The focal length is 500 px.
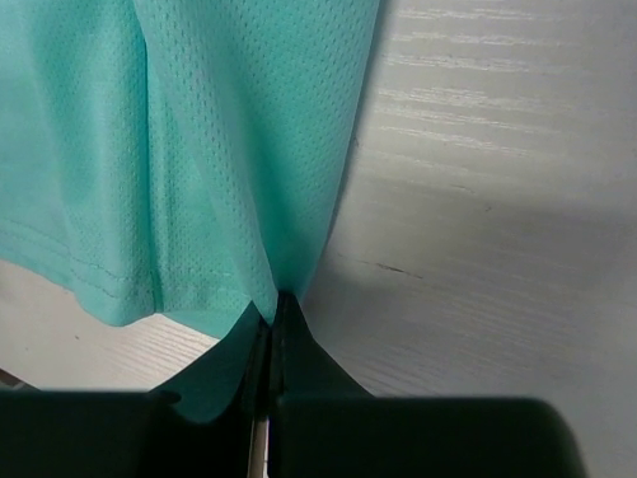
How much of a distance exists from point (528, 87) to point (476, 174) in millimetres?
20

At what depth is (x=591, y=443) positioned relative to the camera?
0.410ft

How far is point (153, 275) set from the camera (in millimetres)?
153

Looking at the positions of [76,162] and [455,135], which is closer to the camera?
[455,135]

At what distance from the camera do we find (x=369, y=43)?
0.101 metres

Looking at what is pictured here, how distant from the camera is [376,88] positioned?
107 millimetres

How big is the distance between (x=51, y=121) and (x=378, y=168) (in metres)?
0.098

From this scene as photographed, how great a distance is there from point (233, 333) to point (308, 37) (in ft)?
0.210

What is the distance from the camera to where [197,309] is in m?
0.156

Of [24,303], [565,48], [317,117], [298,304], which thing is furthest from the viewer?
[24,303]

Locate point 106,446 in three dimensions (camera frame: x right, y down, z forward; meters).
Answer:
(-0.013, 0.013, 0.031)

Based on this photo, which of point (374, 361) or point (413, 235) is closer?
point (413, 235)

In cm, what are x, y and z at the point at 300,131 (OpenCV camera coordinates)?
(-0.4, -2.4, 11.3)

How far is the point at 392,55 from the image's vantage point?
0.335 feet

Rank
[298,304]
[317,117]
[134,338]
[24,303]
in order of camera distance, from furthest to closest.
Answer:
[24,303] > [134,338] > [298,304] > [317,117]

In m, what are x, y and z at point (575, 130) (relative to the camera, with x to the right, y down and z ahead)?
(0.047, -0.020, 0.094)

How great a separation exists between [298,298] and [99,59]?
0.083 metres

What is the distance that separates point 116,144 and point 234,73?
0.044m

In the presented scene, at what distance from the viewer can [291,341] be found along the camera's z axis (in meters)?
0.103

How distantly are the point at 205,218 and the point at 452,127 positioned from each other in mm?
71

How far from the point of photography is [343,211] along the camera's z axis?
0.126 meters

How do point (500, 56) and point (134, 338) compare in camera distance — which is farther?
point (134, 338)

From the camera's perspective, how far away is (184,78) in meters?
0.106
